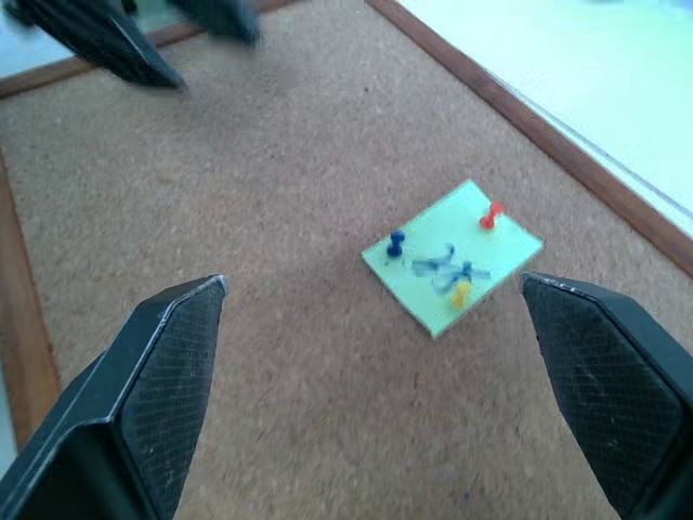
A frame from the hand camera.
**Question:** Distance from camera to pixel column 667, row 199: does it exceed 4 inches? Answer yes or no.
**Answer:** yes

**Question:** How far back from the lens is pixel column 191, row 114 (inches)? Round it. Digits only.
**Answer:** 10

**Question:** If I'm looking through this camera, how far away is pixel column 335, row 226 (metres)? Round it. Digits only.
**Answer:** 0.22

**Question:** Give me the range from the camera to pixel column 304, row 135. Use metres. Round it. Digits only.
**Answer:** 0.25

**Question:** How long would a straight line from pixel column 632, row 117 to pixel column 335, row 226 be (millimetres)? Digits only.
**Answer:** 198

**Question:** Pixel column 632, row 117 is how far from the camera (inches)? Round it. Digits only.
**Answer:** 10

